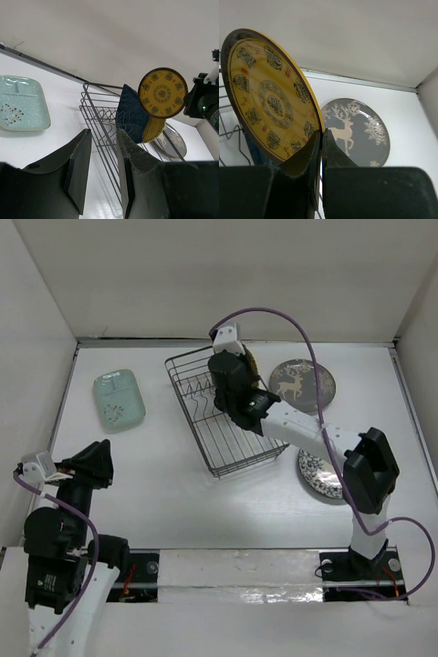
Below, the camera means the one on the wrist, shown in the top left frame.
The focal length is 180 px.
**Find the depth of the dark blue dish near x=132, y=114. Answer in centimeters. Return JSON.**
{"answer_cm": 61.9}

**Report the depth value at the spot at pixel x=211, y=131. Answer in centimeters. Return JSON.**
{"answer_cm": 100.0}

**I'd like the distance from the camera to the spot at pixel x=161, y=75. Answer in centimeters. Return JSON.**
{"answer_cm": 52.7}

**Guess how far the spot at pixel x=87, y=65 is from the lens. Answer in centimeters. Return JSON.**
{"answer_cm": 77.3}

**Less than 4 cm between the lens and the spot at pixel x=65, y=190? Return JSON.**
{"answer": false}

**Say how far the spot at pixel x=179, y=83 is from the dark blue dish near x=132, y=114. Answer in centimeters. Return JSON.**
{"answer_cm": 18.9}

